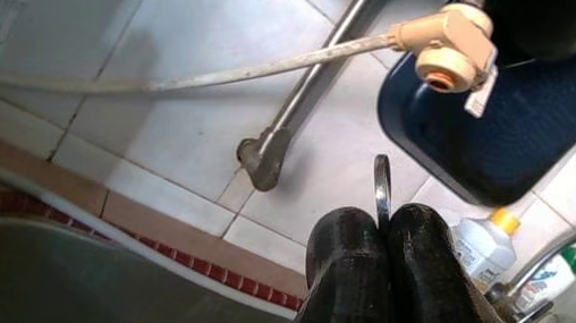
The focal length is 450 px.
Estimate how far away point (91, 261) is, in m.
0.395
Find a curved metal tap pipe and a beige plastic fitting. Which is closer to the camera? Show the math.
Curved metal tap pipe: pixel (262, 153), depth ≈ 44.3 cm
Beige plastic fitting: pixel (449, 40), depth ≈ 30.2 cm
Compare the depths: 30.2 < 44.3
Closer: beige plastic fitting
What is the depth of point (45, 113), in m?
0.413
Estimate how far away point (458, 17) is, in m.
0.301
